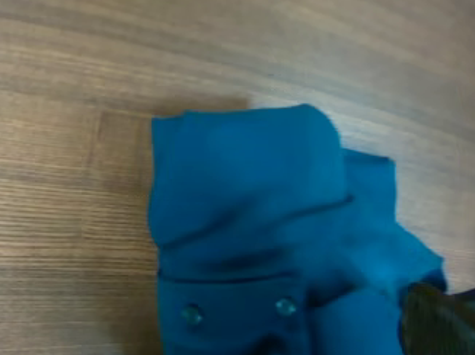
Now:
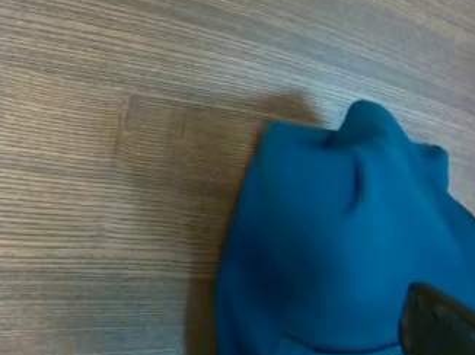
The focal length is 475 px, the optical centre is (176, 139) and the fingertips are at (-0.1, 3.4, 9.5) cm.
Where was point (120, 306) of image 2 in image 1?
[98, 301]
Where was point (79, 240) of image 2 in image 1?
[59, 241]
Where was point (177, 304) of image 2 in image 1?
[149, 300]
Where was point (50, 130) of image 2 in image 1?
[31, 143]
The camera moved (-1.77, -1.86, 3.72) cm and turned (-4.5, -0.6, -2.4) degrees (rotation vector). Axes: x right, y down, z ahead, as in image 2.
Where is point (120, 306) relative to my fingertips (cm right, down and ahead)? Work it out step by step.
Same point in image 1: (98, 301)
Lens distortion: small
Without the rotation = (98, 301) rotated by (4.5, 0.6, 2.4) degrees = (99, 257)
Parallax in y = 257 - 306 = -49 px
Pixels from centre = 257 - 139 = 118 px
Depth = (focal length · move down - pixels from centre · move ahead) / parallax = (475 · (-1.86) - 118 · 3.72) / (-49) = (-883.5 - 438.96) / (-49) = -1322.46 / (-49) = 27.0 cm
Right of the camera = (x - centre x) · depth / focal length = (120 - 176) · 27.0 / 475 = -3.2 cm
Down from the camera = (y - centre y) · depth / focal length = (306 - 139) · 27.0 / 475 = 9.5 cm
Offset = (right, down, depth) - fingertips = (-3.2, 9.5, 27.0) - (-0.1, 3.4, 9.5) = (-3.1, 6.1, 17.5) cm
Between the fingers? no
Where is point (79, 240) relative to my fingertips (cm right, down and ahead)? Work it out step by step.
Same point in image 1: (59, 241)
Lens distortion: small
Without the rotation = (59, 241) rotated by (4.5, 0.6, 2.4) degrees = (62, 198)
Parallax in y = 198 - 240 = -42 px
Pixels from centre = 198 - 139 = 59 px
Depth = (focal length · move down - pixels from centre · move ahead) / parallax = (475 · (-1.86) - 59 · 3.72) / (-42) = (-883.5 - 219.48) / (-42) = -1102.98 / (-42) = 26.3 cm
Right of the camera = (x - centre x) · depth / focal length = (79 - 176) · 26.3 / 475 = -5.4 cm
Down from the camera = (y - centre y) · depth / focal length = (240 - 139) · 26.3 / 475 = 5.6 cm
Offset = (right, down, depth) - fingertips = (-5.4, 5.6, 26.3) - (-0.1, 3.4, 9.5) = (-5.3, 2.2, 16.8) cm
Between the fingers? no
